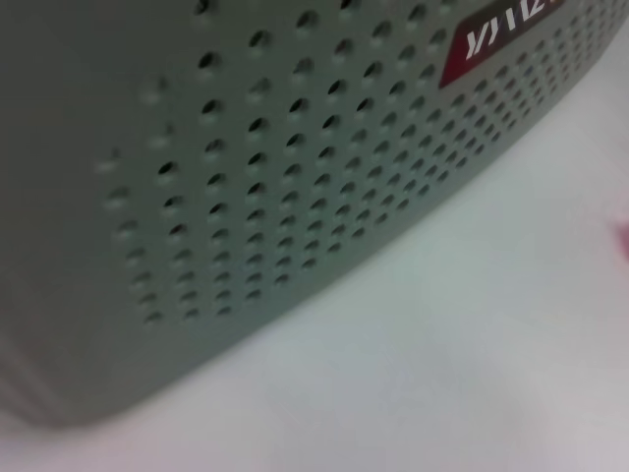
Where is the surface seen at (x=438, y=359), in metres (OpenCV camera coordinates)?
(0.048, 0.044, 0.220)

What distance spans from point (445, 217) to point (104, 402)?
0.153 meters

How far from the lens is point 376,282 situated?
23.4cm

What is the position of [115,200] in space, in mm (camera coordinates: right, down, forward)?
(-35, -7, 109)

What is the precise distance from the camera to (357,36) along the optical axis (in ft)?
0.394

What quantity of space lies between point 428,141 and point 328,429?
0.328ft

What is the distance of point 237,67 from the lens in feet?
0.343

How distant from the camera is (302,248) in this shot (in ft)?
0.581

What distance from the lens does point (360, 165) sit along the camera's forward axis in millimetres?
162

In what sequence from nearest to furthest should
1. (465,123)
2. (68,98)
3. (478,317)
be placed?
(68,98)
(465,123)
(478,317)

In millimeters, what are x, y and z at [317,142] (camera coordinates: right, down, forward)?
(2, -23, 139)

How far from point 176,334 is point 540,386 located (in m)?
0.133

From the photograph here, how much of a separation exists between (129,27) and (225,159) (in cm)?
4.1

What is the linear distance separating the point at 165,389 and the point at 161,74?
135 millimetres

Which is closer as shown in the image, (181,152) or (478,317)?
(181,152)

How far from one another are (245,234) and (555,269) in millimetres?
152

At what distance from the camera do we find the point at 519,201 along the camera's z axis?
0.264 metres

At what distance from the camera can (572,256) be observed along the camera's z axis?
0.251 metres

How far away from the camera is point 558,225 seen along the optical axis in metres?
0.259

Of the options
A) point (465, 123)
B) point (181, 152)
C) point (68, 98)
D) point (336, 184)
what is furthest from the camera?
point (465, 123)

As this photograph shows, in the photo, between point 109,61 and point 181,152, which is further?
point 181,152

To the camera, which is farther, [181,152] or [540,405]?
[540,405]

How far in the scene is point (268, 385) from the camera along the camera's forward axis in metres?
0.208
